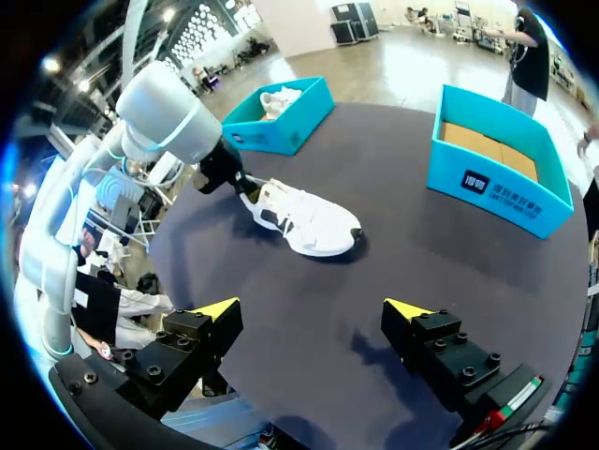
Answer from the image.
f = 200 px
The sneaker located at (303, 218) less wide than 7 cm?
No.
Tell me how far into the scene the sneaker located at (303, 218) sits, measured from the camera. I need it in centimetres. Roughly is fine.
38
